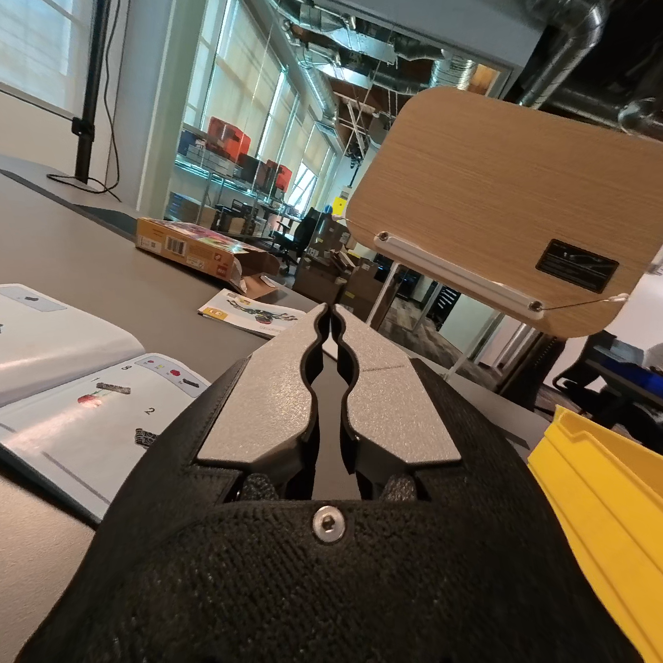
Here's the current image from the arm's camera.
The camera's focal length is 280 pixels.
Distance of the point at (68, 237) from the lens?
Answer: About 36.3 cm from the camera.
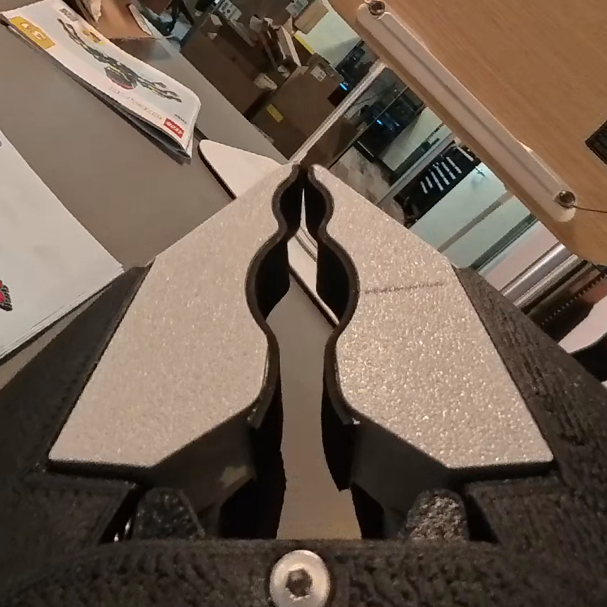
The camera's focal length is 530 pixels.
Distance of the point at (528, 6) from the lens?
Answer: About 36.3 cm from the camera.
